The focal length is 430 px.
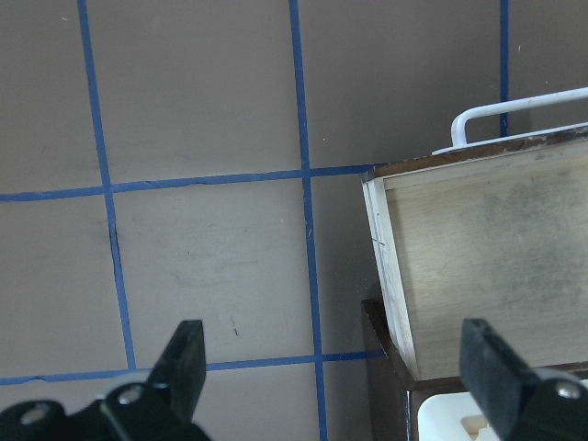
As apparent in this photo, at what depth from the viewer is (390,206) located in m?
0.409

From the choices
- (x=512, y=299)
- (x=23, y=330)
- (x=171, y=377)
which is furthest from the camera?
(x=23, y=330)

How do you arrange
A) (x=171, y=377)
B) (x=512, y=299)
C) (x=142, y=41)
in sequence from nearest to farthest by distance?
(x=171, y=377)
(x=512, y=299)
(x=142, y=41)

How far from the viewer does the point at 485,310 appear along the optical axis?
0.411 m

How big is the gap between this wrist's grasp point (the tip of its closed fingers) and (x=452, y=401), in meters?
0.204

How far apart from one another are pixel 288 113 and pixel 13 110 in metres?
0.321

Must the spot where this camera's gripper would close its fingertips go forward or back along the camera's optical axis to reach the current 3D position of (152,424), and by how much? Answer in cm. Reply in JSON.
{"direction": "back", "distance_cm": 7.5}

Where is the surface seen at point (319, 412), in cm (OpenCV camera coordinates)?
(2.3, 25.1, 55.9)

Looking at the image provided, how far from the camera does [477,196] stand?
410mm

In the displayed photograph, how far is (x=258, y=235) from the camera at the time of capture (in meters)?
0.525

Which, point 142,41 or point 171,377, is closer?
point 171,377

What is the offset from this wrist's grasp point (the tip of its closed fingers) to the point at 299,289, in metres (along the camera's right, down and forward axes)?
(-0.013, 0.049, 0.376)

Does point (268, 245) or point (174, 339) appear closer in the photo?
point (174, 339)

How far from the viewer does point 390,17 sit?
19.35 inches

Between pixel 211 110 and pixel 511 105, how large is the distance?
316mm

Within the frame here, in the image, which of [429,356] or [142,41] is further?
[142,41]

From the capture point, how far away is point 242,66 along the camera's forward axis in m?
0.496

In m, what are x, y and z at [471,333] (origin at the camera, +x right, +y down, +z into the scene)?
(0.053, 0.035, 0.133)

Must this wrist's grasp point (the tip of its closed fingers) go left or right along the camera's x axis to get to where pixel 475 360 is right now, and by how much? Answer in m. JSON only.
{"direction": "right", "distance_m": 0.041}

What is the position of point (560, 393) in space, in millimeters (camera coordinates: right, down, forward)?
(57, 39, 95)

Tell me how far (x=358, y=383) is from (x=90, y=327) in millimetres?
347

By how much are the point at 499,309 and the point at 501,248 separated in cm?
5.8

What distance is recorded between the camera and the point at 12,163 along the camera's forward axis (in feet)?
1.664

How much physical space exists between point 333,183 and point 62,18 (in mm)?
362

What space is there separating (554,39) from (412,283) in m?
0.343

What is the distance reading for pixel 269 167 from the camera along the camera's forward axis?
513 mm

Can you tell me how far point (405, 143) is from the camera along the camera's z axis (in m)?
0.512
